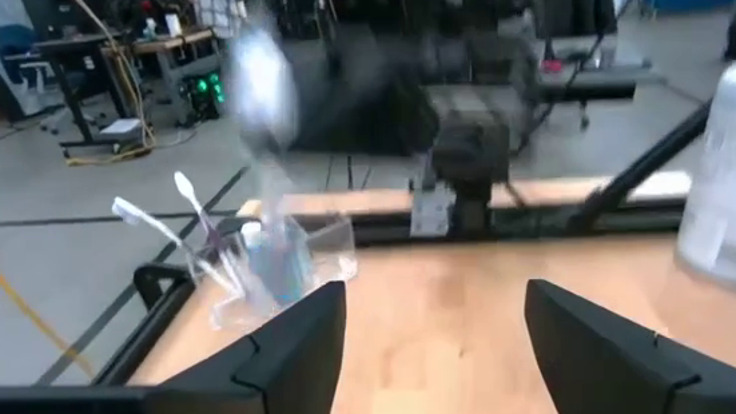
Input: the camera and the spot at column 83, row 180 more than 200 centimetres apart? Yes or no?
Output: Yes
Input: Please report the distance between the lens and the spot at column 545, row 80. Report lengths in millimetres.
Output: I'd say 1012 millimetres.
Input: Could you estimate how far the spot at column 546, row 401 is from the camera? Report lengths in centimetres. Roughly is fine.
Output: Maybe 35 centimetres.
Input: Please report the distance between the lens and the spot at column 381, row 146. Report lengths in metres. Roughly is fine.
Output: Somewhere near 0.21 metres.
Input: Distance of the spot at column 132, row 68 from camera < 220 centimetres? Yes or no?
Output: No
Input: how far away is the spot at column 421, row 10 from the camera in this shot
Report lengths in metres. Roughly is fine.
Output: I'd estimate 0.22 metres.
